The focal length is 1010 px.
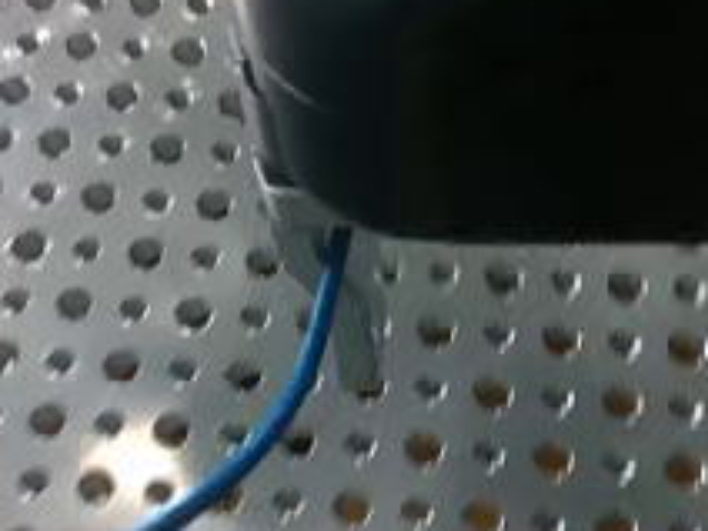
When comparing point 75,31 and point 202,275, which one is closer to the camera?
point 202,275

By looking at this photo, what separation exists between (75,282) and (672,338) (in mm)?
139

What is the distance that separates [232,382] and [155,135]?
0.218ft

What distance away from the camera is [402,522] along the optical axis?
0.700ft

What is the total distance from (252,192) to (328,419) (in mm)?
60

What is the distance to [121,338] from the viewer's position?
0.241 meters

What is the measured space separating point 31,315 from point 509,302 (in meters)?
0.111

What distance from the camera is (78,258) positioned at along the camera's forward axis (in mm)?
252

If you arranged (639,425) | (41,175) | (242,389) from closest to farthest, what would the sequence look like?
(639,425) → (242,389) → (41,175)

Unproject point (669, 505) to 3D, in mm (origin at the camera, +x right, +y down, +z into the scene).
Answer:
(66, 50, 205)

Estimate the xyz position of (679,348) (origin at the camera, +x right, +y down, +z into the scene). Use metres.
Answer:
(0.072, 0.018, 0.219)

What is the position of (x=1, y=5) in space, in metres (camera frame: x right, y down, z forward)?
(-0.090, -0.067, 0.283)

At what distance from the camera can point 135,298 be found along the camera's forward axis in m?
0.245

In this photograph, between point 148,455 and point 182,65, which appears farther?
point 182,65

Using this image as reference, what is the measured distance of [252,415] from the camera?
228 mm

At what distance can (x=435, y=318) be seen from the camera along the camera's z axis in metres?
0.230

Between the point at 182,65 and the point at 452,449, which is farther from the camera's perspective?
the point at 182,65

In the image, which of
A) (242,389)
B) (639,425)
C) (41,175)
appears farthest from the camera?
(41,175)

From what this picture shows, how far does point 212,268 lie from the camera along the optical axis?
24.4 centimetres

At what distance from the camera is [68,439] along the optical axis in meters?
0.234

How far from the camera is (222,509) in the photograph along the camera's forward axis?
0.728 feet

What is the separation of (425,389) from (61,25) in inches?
5.37

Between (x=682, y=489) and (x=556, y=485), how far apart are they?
0.027m
